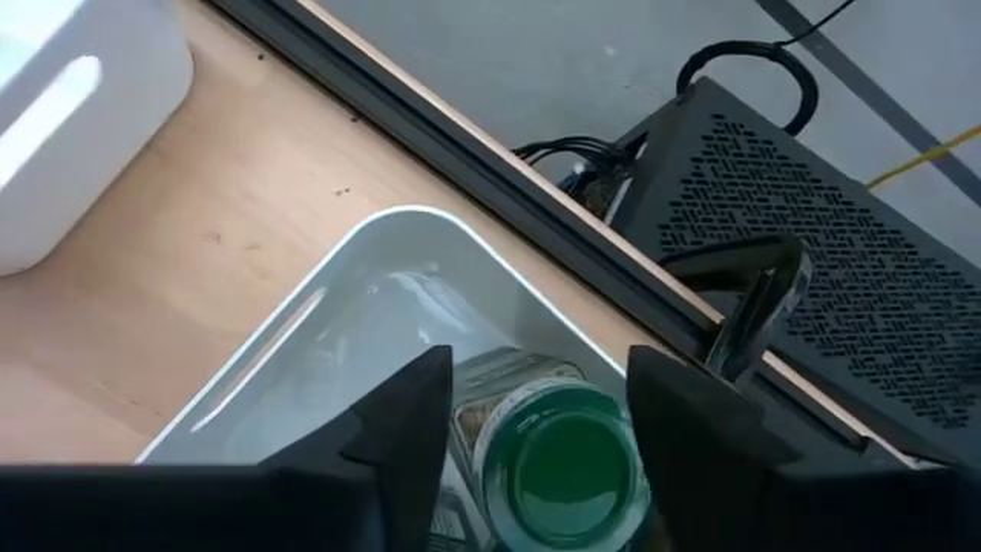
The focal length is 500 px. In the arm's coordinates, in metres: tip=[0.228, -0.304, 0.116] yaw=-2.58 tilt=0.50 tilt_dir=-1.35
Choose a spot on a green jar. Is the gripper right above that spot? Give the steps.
Green jar: at (570, 469)
Where the gripper would land: (469, 347)
Error right in the image ~ 0.011 m
Error up in the image ~ -0.026 m
Image right, in the arm's axes = (cos(yaw), sin(yaw)) = (cos(-2.58), sin(-2.58)) = (-0.846, -0.533)
Image up, in the arm's axes = (-sin(yaw), cos(yaw)) = (0.533, -0.846)
Move = error right * image right + error up * image up = 0.011 * (-0.846, -0.533) + (-0.026) * (0.533, -0.846) = (-0.023, 0.016) m
Goal = tip + move = (0.228, -0.304) + (-0.023, 0.016) = (0.205, -0.288) m
Distance to move = sqrt((-0.023)**2 + 0.016**2) = 0.028 m
Lined up (within 0.02 m)? 0.028 >= 0.02, so no
